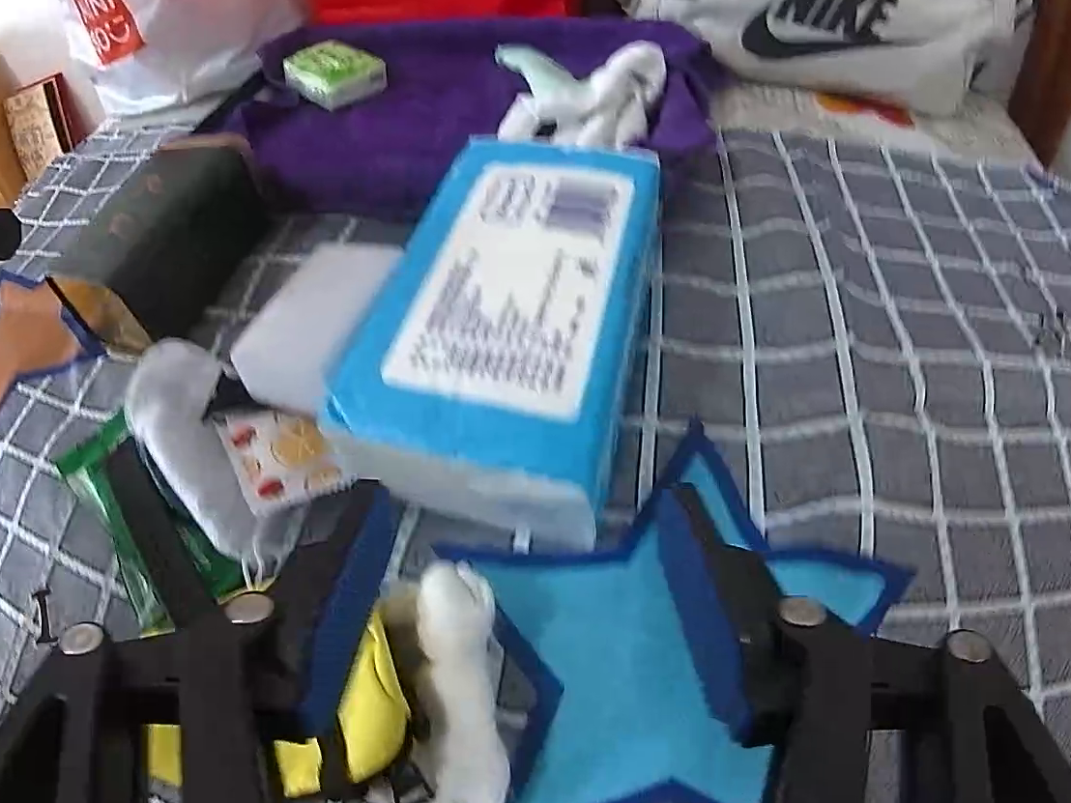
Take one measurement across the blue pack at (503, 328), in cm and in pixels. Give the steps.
Actual size ≈ 9.1 cm
Opposite edges: (374, 303), (631, 354)
Size in pixels = sqrt((631 - 374)^2 + (354 - 303)^2) = 262 px
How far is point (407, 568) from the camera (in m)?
0.199
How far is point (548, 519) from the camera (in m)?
0.185
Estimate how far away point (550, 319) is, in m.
0.194
